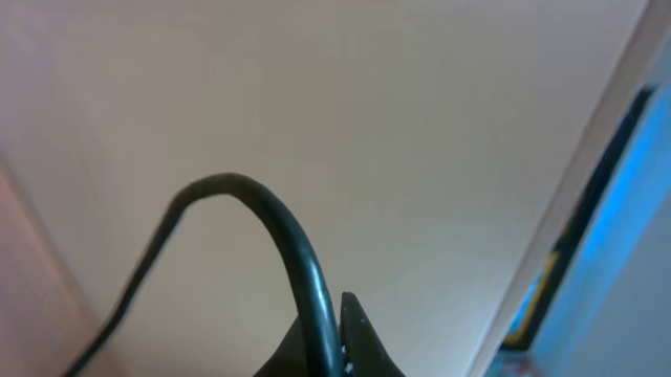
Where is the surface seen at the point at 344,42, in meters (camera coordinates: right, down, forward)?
(0.009, -0.157, 0.361)

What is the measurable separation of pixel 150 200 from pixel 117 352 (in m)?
0.421

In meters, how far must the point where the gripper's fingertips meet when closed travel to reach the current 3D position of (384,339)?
0.588

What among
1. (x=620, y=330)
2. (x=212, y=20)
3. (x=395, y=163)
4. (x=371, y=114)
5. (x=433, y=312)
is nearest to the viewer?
(x=212, y=20)

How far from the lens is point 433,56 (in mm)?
367

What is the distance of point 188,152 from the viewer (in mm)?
433

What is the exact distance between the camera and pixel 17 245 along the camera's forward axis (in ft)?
1.597

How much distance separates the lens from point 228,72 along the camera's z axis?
37.9 centimetres

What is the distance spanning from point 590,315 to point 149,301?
2769 mm

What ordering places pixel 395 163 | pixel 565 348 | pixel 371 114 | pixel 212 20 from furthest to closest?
pixel 565 348 > pixel 395 163 > pixel 371 114 > pixel 212 20

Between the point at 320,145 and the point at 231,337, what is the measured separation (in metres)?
0.434

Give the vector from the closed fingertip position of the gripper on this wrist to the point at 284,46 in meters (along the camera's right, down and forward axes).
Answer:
(-0.054, -0.187, 0.269)

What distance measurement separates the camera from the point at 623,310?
2.107 m

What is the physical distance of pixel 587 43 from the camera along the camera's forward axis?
0.362 meters

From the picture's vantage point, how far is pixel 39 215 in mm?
503

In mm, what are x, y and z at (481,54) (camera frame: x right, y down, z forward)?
(158, -146, 367)

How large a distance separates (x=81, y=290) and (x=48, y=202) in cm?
19.1

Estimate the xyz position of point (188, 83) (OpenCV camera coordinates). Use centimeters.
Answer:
(-16.9, -12.1, 38.6)

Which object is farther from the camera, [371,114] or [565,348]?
[565,348]

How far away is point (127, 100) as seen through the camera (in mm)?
400

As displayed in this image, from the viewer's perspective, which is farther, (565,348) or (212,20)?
(565,348)

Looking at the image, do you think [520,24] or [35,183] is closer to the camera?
[520,24]

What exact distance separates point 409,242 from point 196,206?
0.310 metres

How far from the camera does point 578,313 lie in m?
2.401

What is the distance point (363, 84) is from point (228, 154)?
0.625 ft

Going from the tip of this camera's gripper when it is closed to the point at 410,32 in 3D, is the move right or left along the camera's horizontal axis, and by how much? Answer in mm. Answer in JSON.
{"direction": "right", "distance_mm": 79}

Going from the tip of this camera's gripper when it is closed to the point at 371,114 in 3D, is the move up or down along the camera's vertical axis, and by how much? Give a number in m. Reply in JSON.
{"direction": "up", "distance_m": 0.122}
